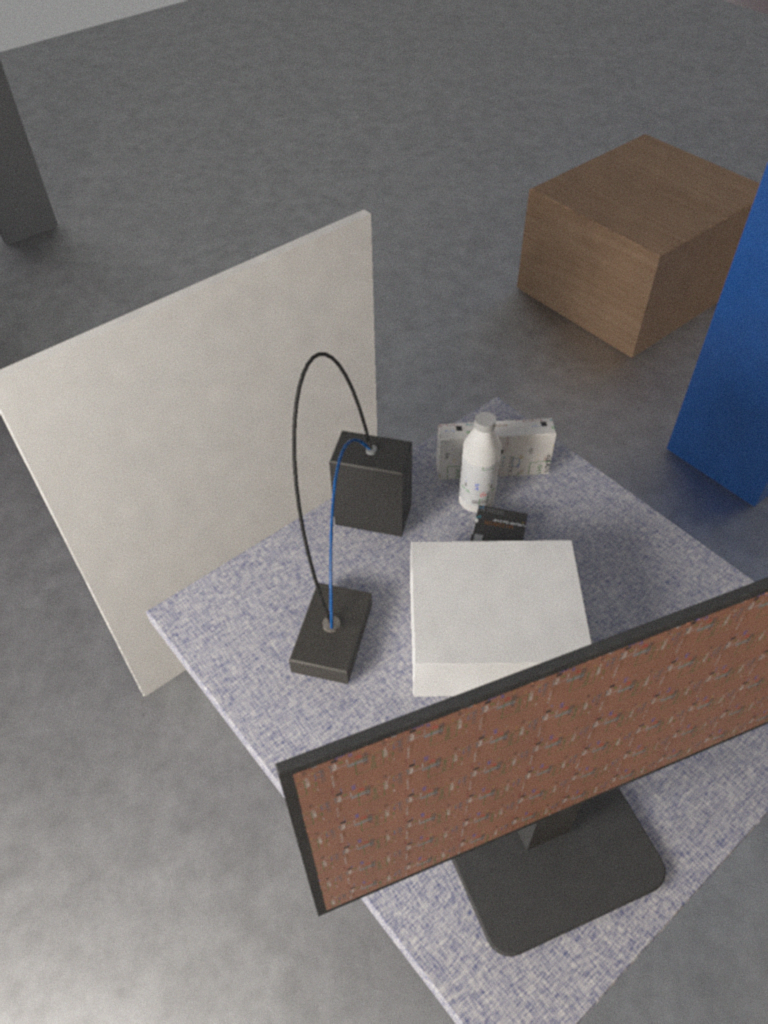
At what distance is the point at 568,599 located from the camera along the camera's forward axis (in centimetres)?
106.0

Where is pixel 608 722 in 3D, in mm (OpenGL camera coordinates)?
(189, -177, -684)

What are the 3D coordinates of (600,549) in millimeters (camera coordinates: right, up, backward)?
(324, -56, -1218)

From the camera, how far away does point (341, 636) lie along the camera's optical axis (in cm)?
108.7

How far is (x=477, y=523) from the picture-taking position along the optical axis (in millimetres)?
1219

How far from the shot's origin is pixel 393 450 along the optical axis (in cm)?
115.9

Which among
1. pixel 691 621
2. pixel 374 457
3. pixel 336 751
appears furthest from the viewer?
pixel 374 457

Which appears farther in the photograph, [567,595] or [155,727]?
[155,727]

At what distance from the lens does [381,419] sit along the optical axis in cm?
252.8

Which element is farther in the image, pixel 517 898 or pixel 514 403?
pixel 514 403

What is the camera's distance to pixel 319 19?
4.71m

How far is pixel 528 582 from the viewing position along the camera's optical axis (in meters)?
1.08

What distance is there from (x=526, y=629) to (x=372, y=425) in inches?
36.81

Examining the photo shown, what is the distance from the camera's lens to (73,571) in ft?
7.10

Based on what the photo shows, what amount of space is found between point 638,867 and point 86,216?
3.27m

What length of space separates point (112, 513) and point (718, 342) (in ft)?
5.07

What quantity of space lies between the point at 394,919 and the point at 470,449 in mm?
620
